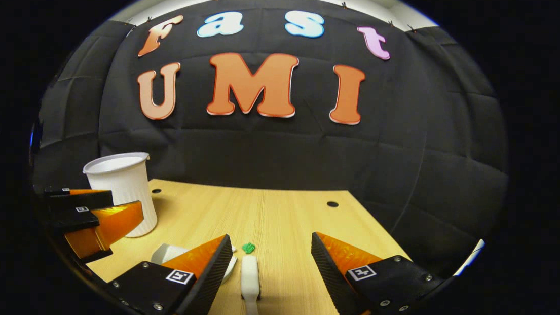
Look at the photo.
| the wooden desk located at (285, 220)/the surface at (336, 197) farther from lens | the surface at (336, 197) |
| depth gap the surface at (274, 253) vs the surface at (218, 275) | 297 mm |
| the surface at (374, 64) camera distance | 635 mm |
| the surface at (238, 214) camera range | 556 mm |
| range to the surface at (360, 183) | 835 mm |
| the surface at (348, 68) distance from viewpoint | 635 mm |
| Distance (the surface at (336, 197), the wooden desk located at (285, 220)) | 340 mm |
